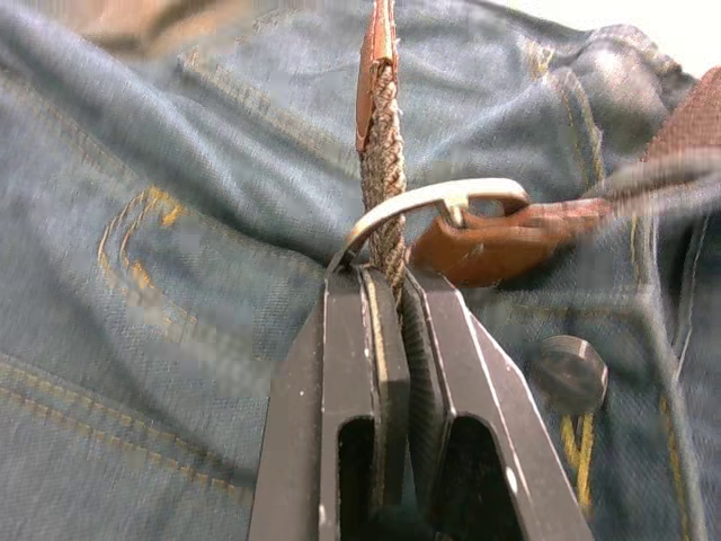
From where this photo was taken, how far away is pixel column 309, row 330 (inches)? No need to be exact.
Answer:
3
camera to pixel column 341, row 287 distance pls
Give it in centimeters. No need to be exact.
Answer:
8
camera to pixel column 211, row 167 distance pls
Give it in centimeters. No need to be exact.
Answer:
17
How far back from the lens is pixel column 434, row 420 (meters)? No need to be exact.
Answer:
0.06
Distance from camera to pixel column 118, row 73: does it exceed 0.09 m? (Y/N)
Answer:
Y
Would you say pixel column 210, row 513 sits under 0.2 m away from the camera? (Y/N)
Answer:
Y
